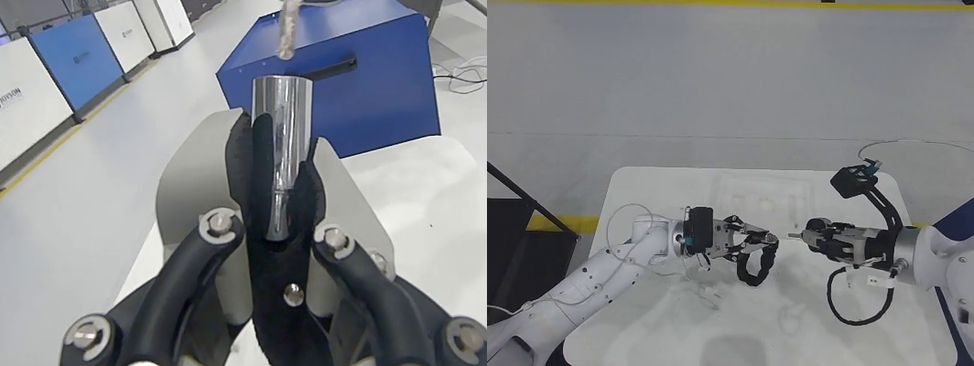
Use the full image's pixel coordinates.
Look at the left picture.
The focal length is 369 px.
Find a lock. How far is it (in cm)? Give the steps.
Location: (280, 137)
Edge pixels: (277, 240), (282, 76)
Size in the image = √((282 - 277)² + (240 - 76)²) = 164 px
Real size ≈ 5.1 cm
Distance from the camera = focal length × real size / size in the image = 369 × 5.1 / 164 = 11.5 cm
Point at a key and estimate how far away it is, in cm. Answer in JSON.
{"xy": [287, 25], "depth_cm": 15.9}
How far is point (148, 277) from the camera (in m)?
0.591
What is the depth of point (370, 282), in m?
0.079
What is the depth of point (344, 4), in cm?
102.6
